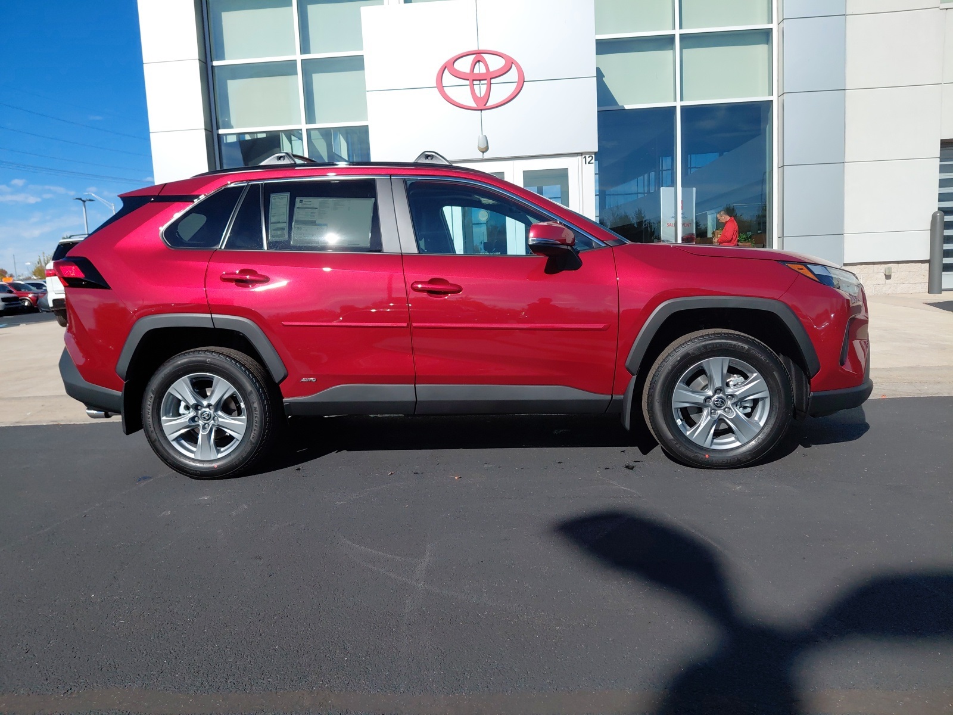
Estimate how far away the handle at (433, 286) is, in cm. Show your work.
Opposite edges: (410, 286), (461, 286)
Real size ≈ 25.7 cm
Apparent size = 461 - 410 = 51 px
Focal length ≈ 690 px
Distance = focal length * real size / apparent size = 690 * 25.7 / 51 = 347.7 cm
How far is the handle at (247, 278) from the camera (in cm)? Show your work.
Opposite edges: (219, 277), (269, 277)
Real size ≈ 25.7 cm
Apparent size = 269 - 219 = 50 px
Distance = focal length * real size / apparent size = 690 * 25.7 / 50 = 354.7 cm
